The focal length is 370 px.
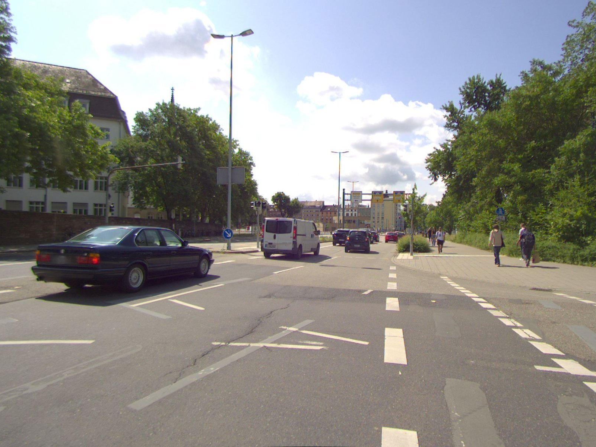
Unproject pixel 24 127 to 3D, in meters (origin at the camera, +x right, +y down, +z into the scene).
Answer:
(-16.02, -5.38, 22.18)

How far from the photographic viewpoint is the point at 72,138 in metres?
27.2

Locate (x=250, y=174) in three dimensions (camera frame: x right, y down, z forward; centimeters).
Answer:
(-859, -850, 6731)

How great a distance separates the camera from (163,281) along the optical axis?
935 cm

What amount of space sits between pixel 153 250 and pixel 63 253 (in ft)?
6.75

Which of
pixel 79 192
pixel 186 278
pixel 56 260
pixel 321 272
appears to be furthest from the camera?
pixel 79 192

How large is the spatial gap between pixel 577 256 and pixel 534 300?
36.9 feet

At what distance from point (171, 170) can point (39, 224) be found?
21129mm

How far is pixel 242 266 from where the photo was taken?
1297 cm

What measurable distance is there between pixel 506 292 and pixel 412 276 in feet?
11.6

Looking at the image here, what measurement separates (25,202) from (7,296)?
48.6m

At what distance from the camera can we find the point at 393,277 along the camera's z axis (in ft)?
37.5

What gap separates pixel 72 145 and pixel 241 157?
31.8 m

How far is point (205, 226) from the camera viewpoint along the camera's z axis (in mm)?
62610

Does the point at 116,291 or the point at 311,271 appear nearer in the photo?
the point at 116,291

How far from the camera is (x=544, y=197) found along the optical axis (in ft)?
67.1

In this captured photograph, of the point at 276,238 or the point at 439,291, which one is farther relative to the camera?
the point at 276,238

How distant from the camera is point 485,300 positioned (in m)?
7.45

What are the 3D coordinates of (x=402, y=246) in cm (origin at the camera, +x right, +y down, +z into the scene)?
(745, 159, 2593)

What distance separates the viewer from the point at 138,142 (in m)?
43.8

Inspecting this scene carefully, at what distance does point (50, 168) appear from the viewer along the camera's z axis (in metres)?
25.1

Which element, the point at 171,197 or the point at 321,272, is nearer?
the point at 321,272

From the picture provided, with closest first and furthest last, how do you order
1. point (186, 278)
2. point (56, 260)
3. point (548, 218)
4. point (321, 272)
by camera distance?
point (56, 260) → point (186, 278) → point (321, 272) → point (548, 218)
